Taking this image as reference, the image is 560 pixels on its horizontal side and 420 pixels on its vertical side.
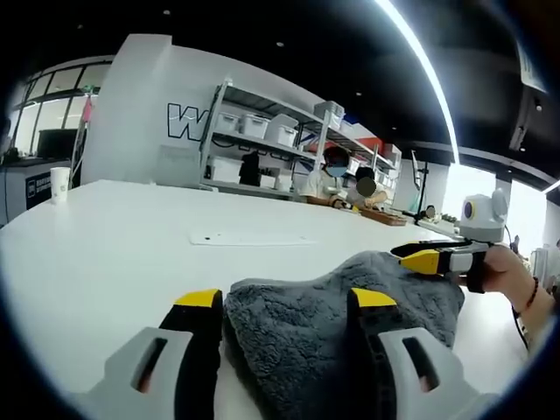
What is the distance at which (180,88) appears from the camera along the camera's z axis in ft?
5.926

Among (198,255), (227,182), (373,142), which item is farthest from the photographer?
(373,142)

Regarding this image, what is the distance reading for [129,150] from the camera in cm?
160.8

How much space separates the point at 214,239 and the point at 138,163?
2.347 m

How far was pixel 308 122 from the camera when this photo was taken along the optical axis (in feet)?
8.452

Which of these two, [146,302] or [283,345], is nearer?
[283,345]

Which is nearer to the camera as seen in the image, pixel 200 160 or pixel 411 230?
pixel 411 230

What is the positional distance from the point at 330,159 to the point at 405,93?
7.329 feet

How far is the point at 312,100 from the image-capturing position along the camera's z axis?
296.9 centimetres

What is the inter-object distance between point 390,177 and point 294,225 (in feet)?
15.699

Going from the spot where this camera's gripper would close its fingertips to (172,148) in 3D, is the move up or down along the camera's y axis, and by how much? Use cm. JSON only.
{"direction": "up", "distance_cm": 61.5}

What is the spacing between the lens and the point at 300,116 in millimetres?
2421

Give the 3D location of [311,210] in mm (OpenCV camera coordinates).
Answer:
(140, 8, 916)

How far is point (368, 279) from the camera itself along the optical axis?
150mm

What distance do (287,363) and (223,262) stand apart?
0.666 ft

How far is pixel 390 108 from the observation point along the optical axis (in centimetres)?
280.1

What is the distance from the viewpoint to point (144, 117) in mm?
1650

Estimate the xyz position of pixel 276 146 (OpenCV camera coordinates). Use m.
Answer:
(-0.081, -0.727, 2.082)

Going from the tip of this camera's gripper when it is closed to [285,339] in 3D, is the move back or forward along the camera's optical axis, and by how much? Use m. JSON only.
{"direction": "back", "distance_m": 0.046}

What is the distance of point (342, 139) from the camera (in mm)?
2948

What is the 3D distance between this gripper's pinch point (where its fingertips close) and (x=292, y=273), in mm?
145

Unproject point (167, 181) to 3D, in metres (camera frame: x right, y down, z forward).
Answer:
(-1.025, -0.242, 1.404)

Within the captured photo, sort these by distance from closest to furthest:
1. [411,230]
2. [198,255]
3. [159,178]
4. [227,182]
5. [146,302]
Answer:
[146,302]
[198,255]
[411,230]
[159,178]
[227,182]

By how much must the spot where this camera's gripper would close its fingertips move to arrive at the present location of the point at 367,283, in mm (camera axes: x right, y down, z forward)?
(79, 17, 21)

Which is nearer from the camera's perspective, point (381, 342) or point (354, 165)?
point (381, 342)

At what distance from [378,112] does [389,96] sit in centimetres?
68.0

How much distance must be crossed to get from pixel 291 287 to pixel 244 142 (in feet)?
8.113
